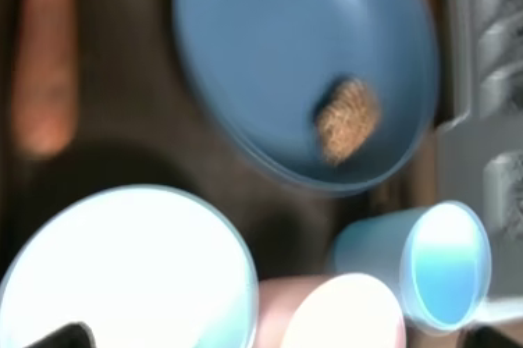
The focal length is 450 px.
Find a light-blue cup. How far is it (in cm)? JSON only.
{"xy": [404, 238], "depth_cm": 26.5}
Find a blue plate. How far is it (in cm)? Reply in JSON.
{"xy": [301, 14], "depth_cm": 33.5}
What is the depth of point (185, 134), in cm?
28.0
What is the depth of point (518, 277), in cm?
33.6
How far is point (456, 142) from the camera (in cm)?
38.7
